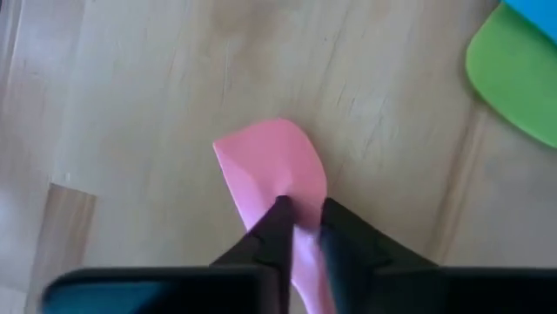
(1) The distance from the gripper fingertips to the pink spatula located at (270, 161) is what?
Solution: 2.4 centimeters.
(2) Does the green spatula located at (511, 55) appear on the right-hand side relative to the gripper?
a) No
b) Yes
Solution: b)
